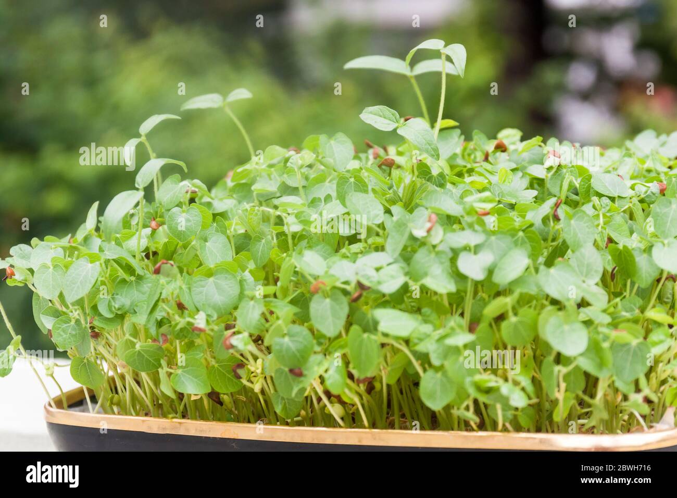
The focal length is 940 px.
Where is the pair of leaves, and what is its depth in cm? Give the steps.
Position in the image: (403, 129)
Endpoints: (365, 108), (439, 148)
Span in the image = √((439 − 365)² + (148 − 108)²) = 84 px
Actual span ≈ 3.3 cm
Distance = focal length × actual span / span in the image = 940 × 3.3 / 84 = 36.9 cm
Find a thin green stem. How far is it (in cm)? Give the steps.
Position in the image: (441, 96)
Endpoints: (436, 139), (446, 54)
Span in the image = √((446 − 436)² + (139 − 54)²) = 86 px
Actual span ≈ 3.5 cm
Distance = focal length × actual span / span in the image = 940 × 3.5 / 86 = 38.3 cm
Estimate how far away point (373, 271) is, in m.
0.337
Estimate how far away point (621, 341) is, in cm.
32.8
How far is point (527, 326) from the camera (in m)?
0.331
